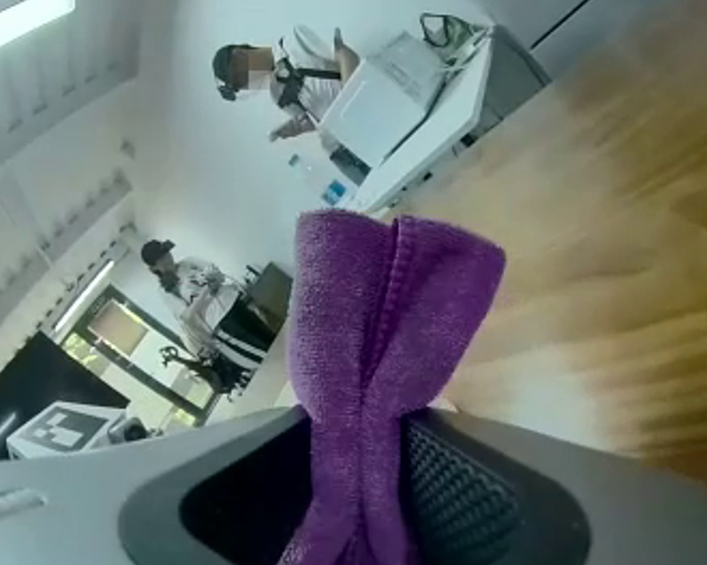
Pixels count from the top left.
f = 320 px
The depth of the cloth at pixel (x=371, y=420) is 0.10 m.
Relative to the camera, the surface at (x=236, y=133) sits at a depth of 2.41 m.
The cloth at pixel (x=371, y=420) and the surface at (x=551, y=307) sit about 0.16 m from each other.
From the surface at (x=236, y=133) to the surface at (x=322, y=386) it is 2.79 m.
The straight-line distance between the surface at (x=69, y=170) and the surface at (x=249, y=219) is 2.00 m.
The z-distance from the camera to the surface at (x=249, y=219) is 3.21 m.
